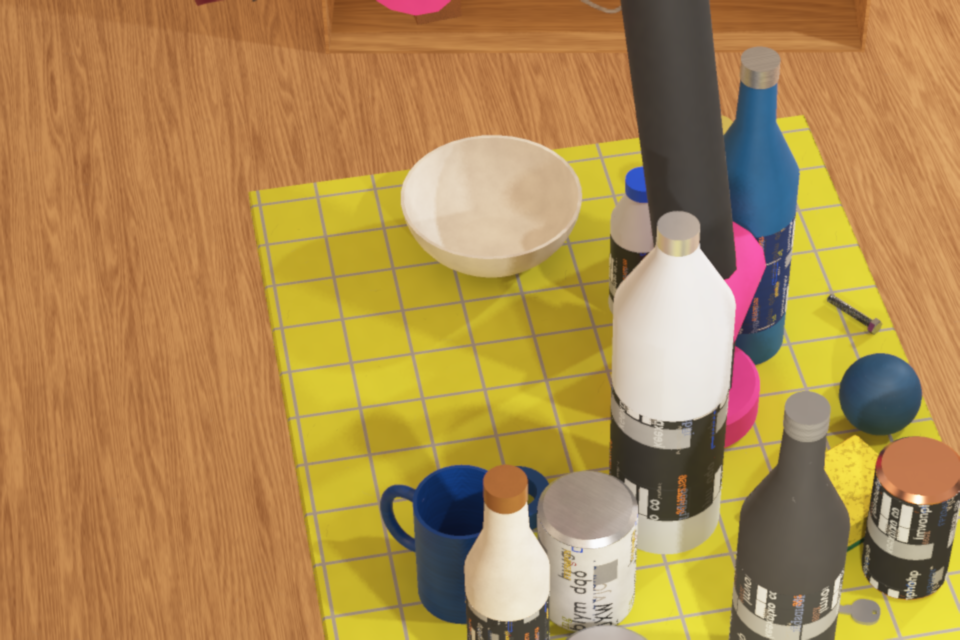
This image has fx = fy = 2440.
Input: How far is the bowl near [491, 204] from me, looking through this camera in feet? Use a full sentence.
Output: Looking through the camera, the bowl near [491, 204] is about 7.1 feet away.
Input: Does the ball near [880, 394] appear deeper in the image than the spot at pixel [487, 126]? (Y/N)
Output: N
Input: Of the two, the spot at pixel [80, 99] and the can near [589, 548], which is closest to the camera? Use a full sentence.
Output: When the spot at pixel [80, 99] and the can near [589, 548] are compared by distance to the camera, the closer is the can near [589, 548].
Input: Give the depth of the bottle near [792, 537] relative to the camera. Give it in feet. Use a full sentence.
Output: The depth at the bottle near [792, 537] is 5.4 feet.
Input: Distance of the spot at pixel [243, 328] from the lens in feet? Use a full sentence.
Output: The depth of the spot at pixel [243, 328] is 10.8 feet.
